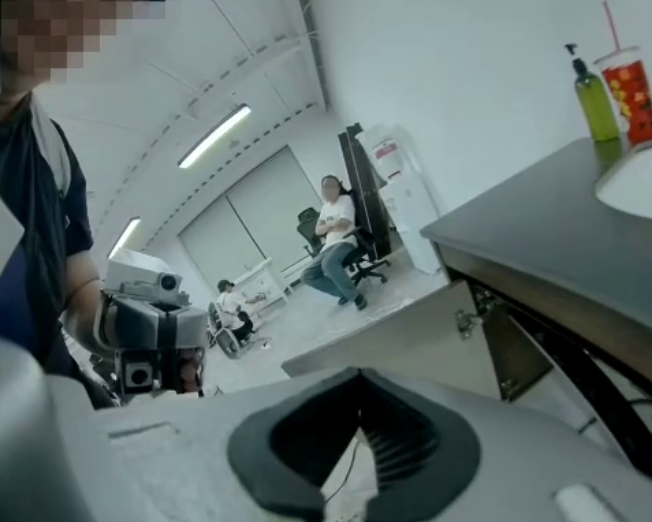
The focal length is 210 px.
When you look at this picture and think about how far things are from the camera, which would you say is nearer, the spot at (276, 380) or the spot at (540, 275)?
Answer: the spot at (540, 275)
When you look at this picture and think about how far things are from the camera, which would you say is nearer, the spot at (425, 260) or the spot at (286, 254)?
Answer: the spot at (425, 260)
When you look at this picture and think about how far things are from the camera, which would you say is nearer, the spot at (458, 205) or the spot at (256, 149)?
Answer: the spot at (458, 205)
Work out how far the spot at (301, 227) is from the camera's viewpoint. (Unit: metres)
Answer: around 3.20 metres
